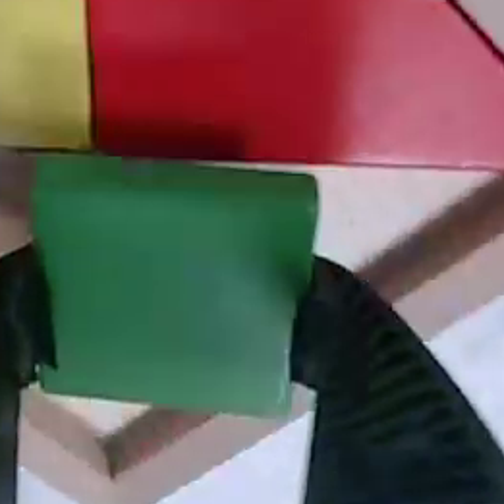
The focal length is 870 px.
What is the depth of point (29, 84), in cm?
11.1
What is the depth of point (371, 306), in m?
0.111
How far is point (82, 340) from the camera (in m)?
0.116
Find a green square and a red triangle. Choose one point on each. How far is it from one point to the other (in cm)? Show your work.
Green square: at (165, 319), depth ≈ 11.4 cm
Red triangle: at (250, 22), depth ≈ 10.6 cm
Gap across the image ≈ 3.9 cm
Depth gap = 11.4 - 10.6 = 0.8 cm
Distance = sqrt(gap across the image^2 + depth gap^2) = sqrt(3.9^2 + 0.8^2) = 4.0 cm
